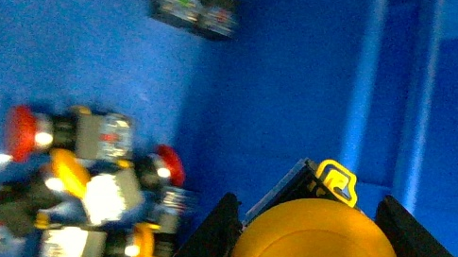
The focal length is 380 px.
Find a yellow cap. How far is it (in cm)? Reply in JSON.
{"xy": [68, 171], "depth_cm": 24.8}
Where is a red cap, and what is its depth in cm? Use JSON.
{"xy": [22, 129], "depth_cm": 23.7}
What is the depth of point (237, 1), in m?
0.355
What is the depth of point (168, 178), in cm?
30.6
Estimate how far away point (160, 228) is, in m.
0.298
